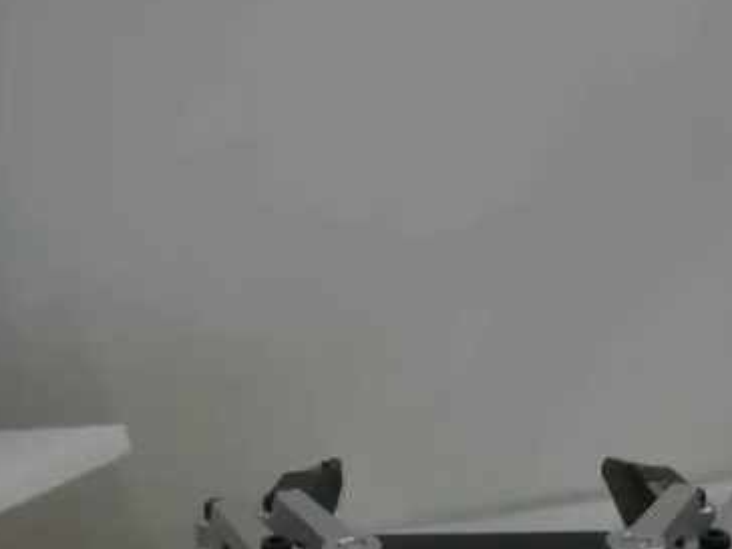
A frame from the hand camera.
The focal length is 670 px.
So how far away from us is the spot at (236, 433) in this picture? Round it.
In camera coordinates, the spot at (236, 433) has a depth of 76 centimeters.
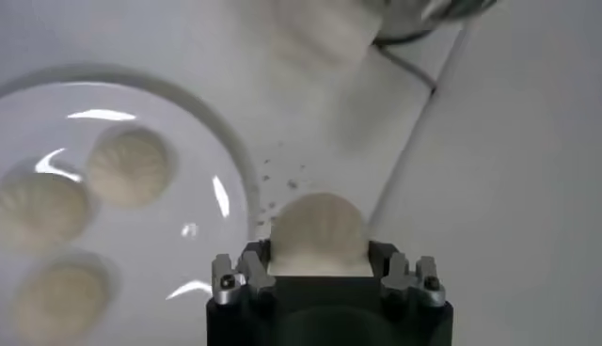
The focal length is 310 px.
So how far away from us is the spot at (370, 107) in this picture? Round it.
In camera coordinates, the spot at (370, 107) has a depth of 49 centimeters.
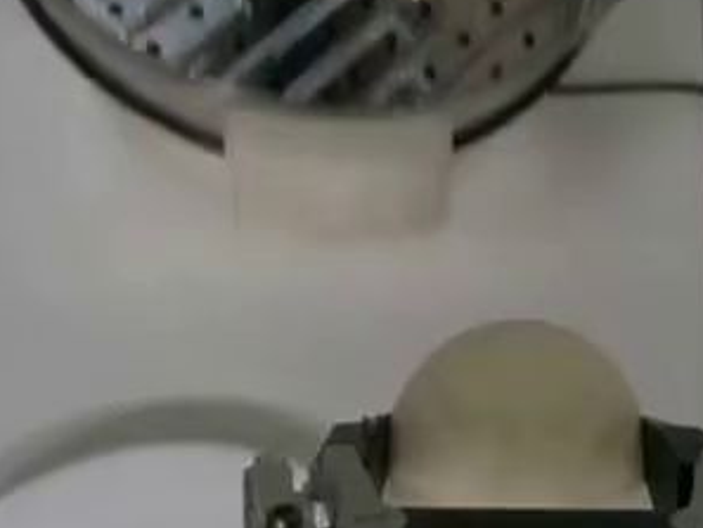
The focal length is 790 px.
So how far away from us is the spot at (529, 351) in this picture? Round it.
In camera coordinates, the spot at (529, 351) has a depth of 22 centimeters.
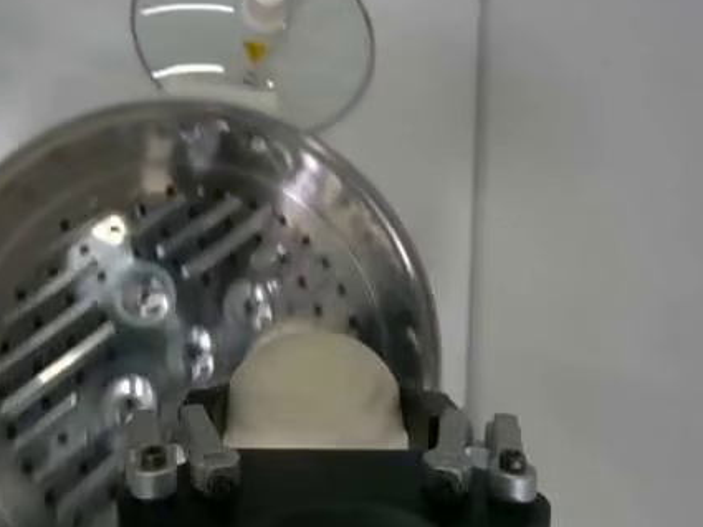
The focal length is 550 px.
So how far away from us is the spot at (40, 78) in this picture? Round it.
In camera coordinates, the spot at (40, 78) has a depth of 54 centimeters.
